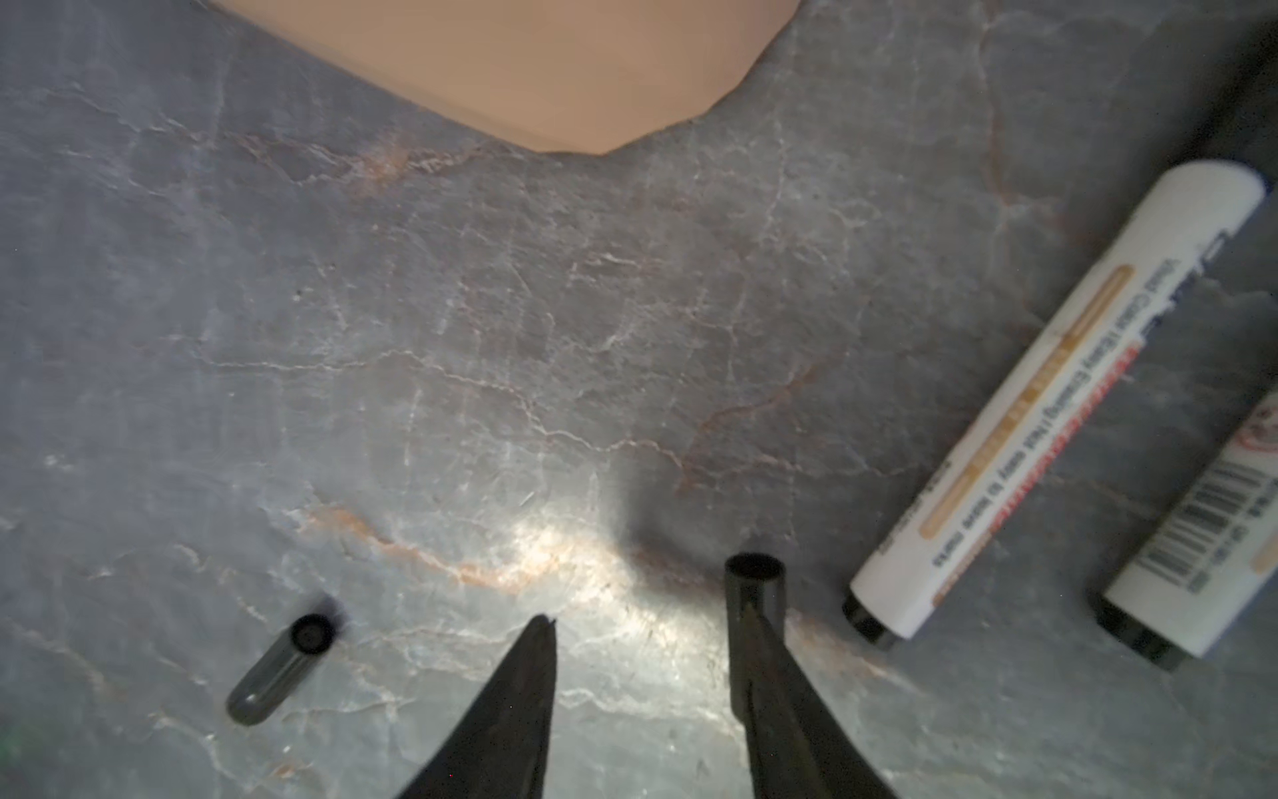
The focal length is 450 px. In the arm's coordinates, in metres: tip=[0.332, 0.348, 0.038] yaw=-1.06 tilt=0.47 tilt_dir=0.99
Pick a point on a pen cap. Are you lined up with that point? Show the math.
Pen cap: pixel (756, 578)
Going straight down, the gripper lands at: (661, 585)
Error right in the picture ≈ 0.024 m
Error up in the picture ≈ 0.010 m
Picture right, in the arm's axes = (cos(yaw), sin(yaw)) = (cos(-1.06), sin(-1.06)) = (0.489, -0.872)
Picture up, in the arm's axes = (-sin(yaw), cos(yaw)) = (0.872, 0.489)
Move = error right × picture right + error up × picture up = 0.024 × (0.489, -0.872) + 0.010 × (0.872, 0.489) = (0.020, -0.016) m
Target = tip + move = (0.332, 0.348) + (0.020, -0.016) = (0.352, 0.332) m
Length of the move = √(0.020² + (-0.016)²) = 0.026 m
Lined up (within 0.02 m)? 0.026 ≥ 0.02, so no
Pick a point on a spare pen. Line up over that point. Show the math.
Spare pen: pixel (1050, 415)
Going straight down, the gripper lands at: (661, 585)
Error right in the picture ≈ 0.078 m
Error up in the picture ≈ 0.045 m
Picture right, in the arm's axes = (cos(yaw), sin(yaw)) = (cos(-1.06), sin(-1.06)) = (0.489, -0.872)
Picture up, in the arm's axes = (-sin(yaw), cos(yaw)) = (0.872, 0.489)
Move = error right × picture right + error up × picture up = 0.078 × (0.489, -0.872) + 0.045 × (0.872, 0.489) = (0.077, -0.046) m
Target = tip + move = (0.332, 0.348) + (0.077, -0.046) = (0.409, 0.302) m
Length of the move = √(0.077² + (-0.046)²) = 0.090 m
Lined up already (within 0.02 m)? 0.090 ≥ 0.02, so no
